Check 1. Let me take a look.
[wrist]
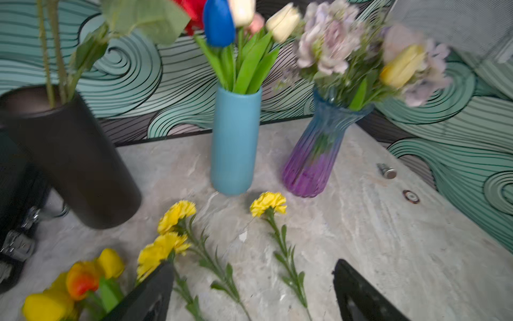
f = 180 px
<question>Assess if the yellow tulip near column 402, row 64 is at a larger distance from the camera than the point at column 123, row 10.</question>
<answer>Yes</answer>
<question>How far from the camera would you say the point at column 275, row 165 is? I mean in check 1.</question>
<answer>493 millimeters</answer>
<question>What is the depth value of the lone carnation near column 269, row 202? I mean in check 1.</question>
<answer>357 millimeters</answer>
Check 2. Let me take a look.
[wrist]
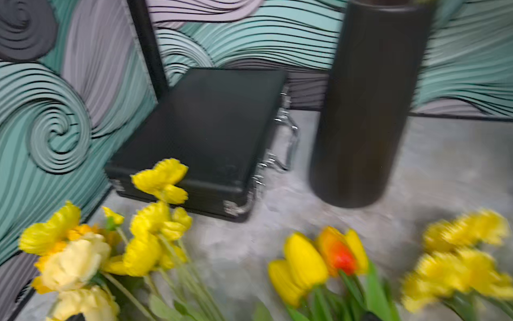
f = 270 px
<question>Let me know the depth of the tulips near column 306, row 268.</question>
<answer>244 millimeters</answer>
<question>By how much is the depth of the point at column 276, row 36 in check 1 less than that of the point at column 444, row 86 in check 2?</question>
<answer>256 millimeters</answer>
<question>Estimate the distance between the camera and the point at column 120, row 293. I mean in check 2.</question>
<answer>251 millimeters</answer>
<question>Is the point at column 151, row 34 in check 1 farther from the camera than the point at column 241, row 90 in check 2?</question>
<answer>No</answer>
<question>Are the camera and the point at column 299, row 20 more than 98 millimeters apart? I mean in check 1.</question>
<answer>Yes</answer>
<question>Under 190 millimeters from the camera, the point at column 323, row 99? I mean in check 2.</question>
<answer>No</answer>
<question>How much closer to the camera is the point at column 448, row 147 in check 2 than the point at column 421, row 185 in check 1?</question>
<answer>85 millimeters</answer>
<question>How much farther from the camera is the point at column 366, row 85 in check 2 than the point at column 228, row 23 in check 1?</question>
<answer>81 millimeters</answer>
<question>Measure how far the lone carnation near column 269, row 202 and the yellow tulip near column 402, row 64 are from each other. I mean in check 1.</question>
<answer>274 millimeters</answer>
